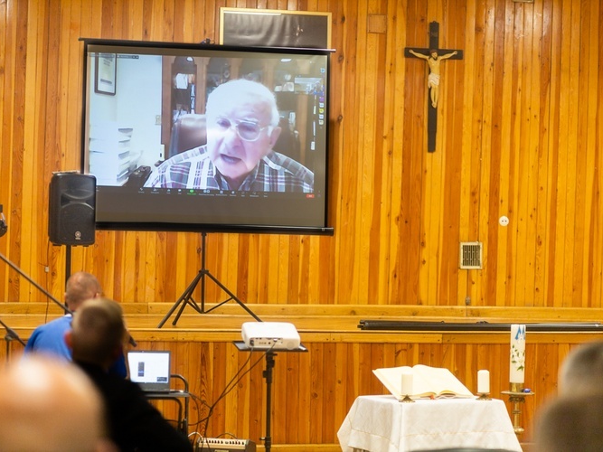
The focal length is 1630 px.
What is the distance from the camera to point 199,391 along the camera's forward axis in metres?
11.5

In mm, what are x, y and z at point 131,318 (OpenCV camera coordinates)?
(-1361, 742, 13027)

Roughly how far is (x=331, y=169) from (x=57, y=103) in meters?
2.39

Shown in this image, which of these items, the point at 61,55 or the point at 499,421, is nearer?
the point at 499,421

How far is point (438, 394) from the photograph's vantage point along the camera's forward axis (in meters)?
9.76

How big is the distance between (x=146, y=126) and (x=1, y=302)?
6.30 ft

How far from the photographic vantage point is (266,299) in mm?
13863

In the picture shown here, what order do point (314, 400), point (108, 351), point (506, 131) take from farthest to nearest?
point (506, 131)
point (314, 400)
point (108, 351)

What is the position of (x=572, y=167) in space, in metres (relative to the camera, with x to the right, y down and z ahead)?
(2.38, -0.51, 14.28)

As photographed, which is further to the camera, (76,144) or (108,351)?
(76,144)

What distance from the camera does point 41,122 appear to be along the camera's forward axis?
1345cm

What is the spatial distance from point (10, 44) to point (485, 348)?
4.64m

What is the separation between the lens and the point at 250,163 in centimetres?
1311

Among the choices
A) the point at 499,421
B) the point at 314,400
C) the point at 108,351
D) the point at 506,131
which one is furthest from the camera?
the point at 506,131

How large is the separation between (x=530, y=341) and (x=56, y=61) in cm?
453

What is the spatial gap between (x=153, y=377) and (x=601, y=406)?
744 centimetres

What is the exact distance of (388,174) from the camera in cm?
1407

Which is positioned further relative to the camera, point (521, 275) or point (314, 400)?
point (521, 275)

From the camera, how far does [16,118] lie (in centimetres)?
1340

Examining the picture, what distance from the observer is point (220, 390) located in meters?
11.5

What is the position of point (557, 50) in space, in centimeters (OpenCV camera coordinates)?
(225, -154, 1431)

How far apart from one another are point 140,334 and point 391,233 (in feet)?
10.9

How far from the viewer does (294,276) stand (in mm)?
13907
